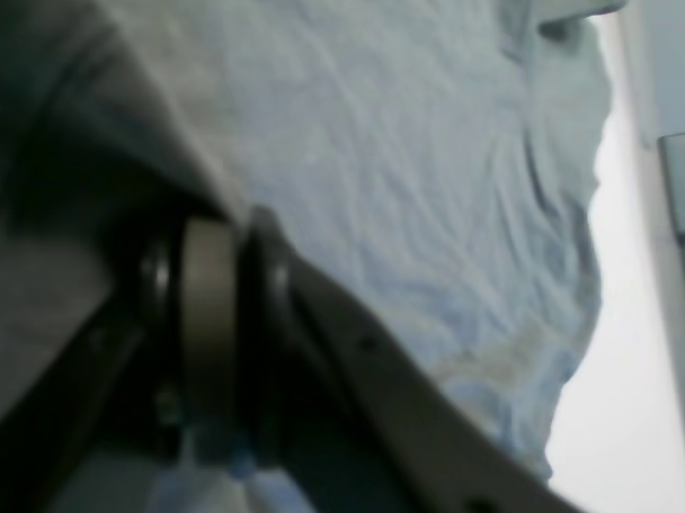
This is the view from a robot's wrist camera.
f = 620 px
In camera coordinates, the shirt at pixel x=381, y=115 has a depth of 10.6 in.
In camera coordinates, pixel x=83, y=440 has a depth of 2.5 in.
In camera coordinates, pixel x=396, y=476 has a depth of 2.5 in.
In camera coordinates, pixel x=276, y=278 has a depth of 3.8 in.
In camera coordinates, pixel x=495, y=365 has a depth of 12.9 in.
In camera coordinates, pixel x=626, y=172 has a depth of 22.1 in.
